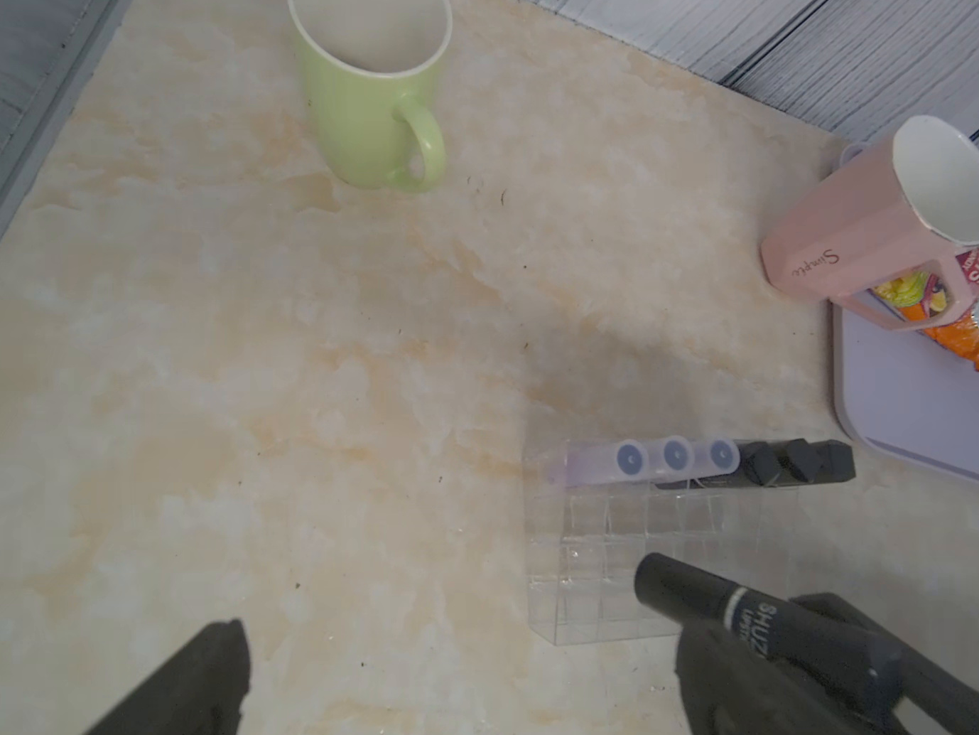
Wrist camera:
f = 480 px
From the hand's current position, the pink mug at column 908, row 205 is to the right.
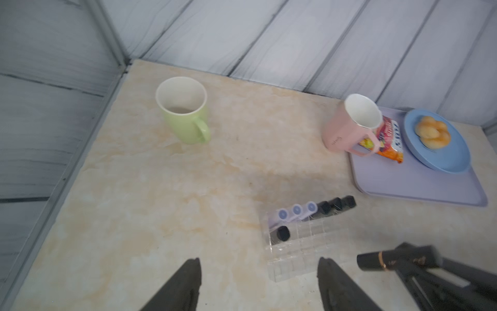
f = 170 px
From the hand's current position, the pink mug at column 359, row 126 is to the right.
